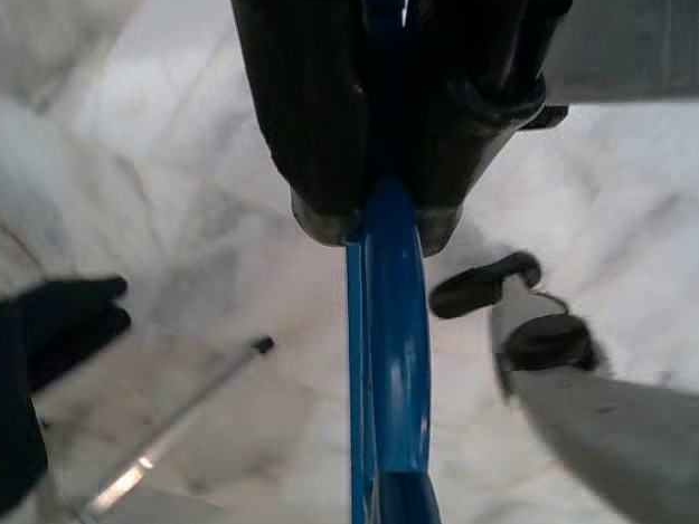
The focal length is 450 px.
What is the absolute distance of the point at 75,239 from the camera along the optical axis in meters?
0.731

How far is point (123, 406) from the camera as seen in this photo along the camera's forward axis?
0.836m

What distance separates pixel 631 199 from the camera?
27.52 inches

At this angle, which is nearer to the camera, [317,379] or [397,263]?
[397,263]

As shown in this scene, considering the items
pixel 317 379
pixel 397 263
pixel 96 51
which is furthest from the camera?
pixel 317 379

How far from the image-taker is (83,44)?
0.658 m

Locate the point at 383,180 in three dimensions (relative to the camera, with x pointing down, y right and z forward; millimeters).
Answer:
(-13, 5, 73)

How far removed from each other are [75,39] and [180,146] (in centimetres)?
20.6

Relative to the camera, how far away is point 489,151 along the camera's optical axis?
0.069m

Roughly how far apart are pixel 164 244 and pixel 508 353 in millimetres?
557

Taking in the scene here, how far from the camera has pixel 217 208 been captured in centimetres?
71.5

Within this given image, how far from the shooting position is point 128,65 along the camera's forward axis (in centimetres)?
66.5

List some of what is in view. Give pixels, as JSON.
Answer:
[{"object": "blue hanger", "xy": [381, 364]}]

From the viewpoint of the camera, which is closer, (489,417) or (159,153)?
(159,153)

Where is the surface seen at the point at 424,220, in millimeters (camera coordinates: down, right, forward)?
(-7, 13, 79)

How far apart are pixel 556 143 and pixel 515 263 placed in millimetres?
189

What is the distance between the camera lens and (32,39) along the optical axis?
0.656 m

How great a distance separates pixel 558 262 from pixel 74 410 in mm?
913
